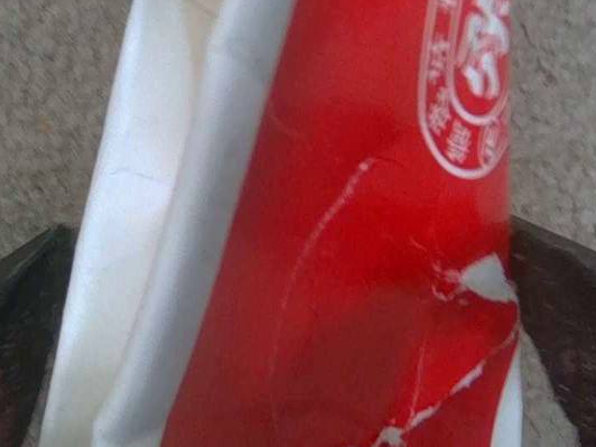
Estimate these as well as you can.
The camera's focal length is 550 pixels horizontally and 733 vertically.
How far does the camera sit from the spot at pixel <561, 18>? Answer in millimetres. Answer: Roughly 144mm.
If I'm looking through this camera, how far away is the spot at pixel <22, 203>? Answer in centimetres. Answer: Roughly 12.1cm.
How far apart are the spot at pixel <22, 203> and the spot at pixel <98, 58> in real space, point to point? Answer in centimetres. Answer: Roughly 3.1cm.
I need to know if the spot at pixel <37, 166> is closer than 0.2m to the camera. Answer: Yep.
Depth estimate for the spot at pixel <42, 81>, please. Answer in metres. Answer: Roughly 0.123m.
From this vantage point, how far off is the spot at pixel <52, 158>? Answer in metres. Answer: Roughly 0.123m.
